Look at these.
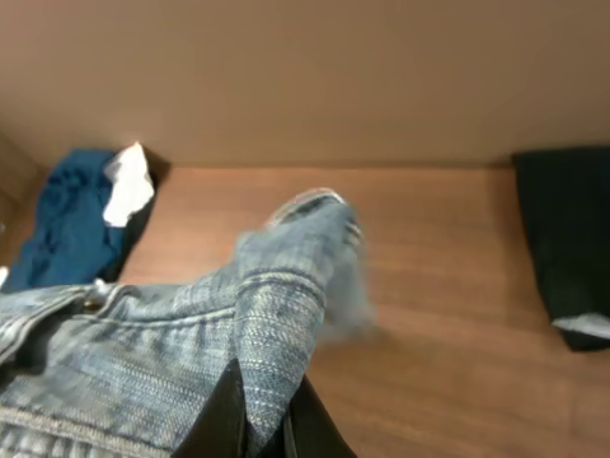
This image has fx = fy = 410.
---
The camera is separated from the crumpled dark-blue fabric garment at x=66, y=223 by 80 centimeters.
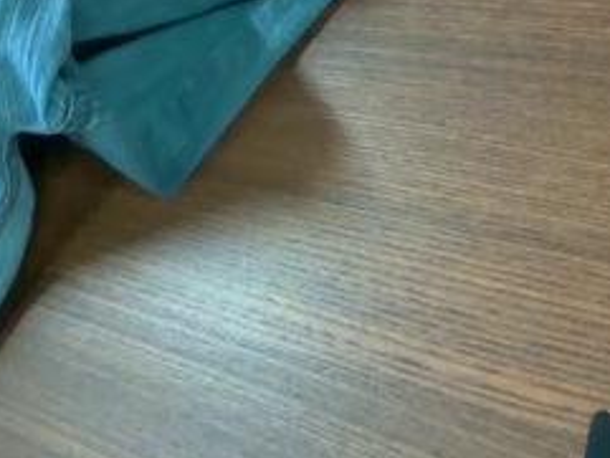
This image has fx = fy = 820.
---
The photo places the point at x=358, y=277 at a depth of 28 centimeters.
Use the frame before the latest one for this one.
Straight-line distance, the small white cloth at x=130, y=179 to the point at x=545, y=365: 74 centimeters.
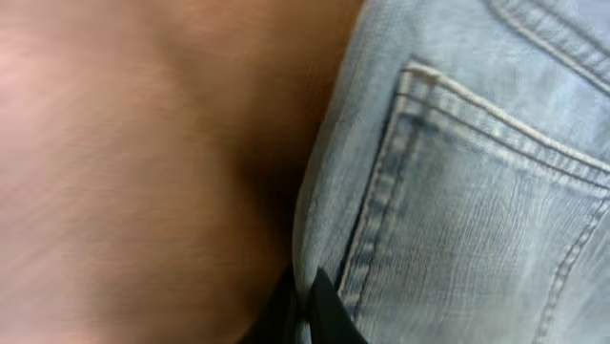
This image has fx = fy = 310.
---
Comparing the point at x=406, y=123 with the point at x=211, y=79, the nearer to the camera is the point at x=211, y=79.
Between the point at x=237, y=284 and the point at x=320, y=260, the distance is 3 centimeters.
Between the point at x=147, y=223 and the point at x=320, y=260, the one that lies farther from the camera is the point at x=320, y=260.
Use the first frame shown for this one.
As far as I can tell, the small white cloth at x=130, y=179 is 80 centimeters from the camera.
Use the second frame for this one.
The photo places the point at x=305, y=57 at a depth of 31 centimeters.
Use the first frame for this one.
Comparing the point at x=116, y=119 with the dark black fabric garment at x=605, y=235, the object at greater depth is the point at x=116, y=119.
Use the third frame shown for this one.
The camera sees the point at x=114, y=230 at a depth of 8 centimeters.
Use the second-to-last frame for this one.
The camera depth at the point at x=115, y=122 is 30 centimeters.
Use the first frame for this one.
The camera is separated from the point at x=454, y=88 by 50 centimeters.
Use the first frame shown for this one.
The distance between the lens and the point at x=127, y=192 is 79 centimeters.
